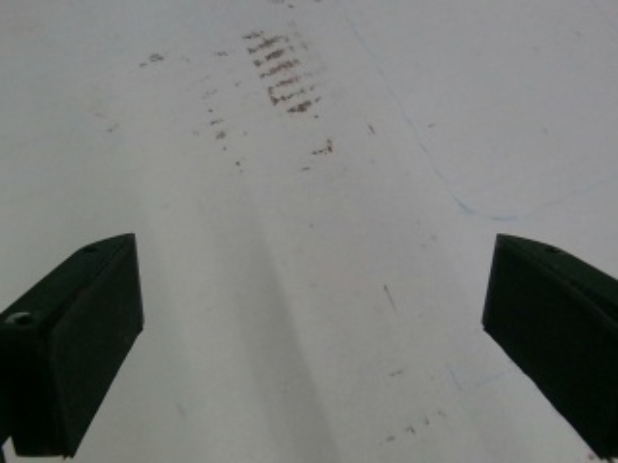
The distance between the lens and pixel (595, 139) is 29 centimeters.
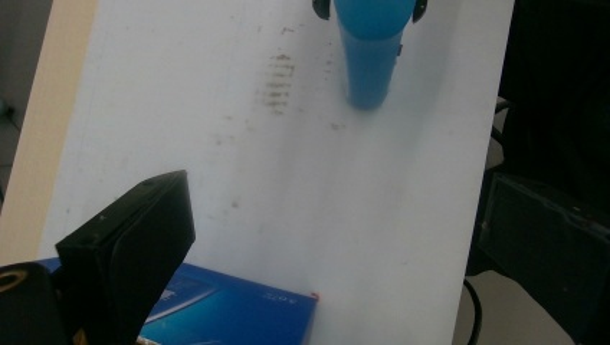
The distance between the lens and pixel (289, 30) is 37 centimeters.
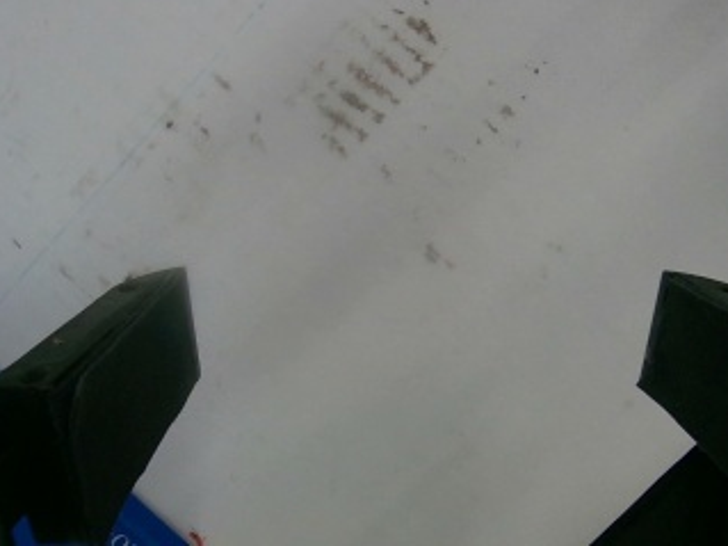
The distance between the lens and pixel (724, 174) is 23 centimeters.
